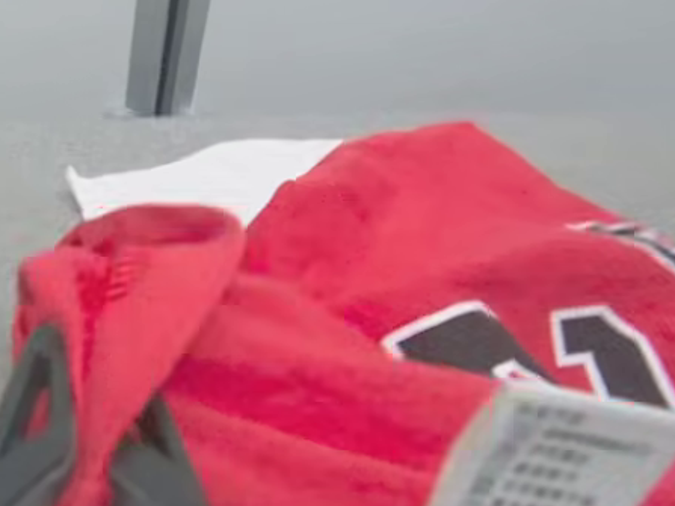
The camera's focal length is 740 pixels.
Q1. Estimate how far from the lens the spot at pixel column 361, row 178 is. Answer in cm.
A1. 24.2 cm

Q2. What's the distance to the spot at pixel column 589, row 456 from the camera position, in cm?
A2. 9.5 cm

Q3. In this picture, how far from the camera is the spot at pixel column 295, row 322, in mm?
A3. 146 mm

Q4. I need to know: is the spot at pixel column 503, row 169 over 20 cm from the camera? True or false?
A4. True

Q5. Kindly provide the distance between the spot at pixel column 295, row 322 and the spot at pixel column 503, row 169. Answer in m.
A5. 0.158 m

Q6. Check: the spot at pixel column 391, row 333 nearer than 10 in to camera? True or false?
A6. True

